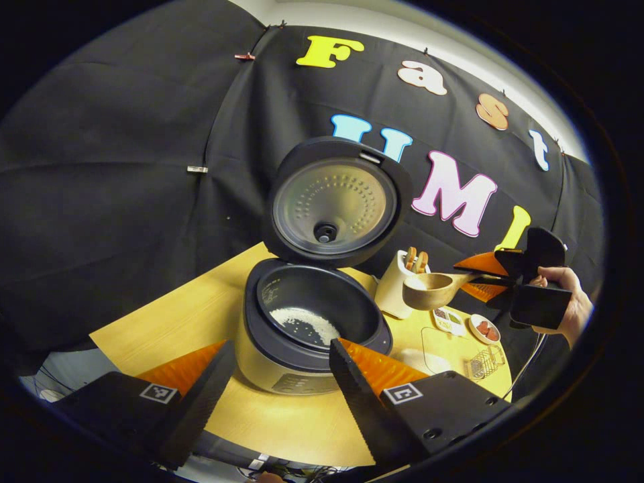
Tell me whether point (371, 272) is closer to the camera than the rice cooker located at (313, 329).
nope
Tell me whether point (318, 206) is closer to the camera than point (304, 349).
nope
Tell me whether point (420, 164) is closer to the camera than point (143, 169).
nope
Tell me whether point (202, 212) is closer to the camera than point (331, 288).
nope
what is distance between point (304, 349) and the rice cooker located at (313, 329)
6.8 inches
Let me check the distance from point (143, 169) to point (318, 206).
26.1 inches
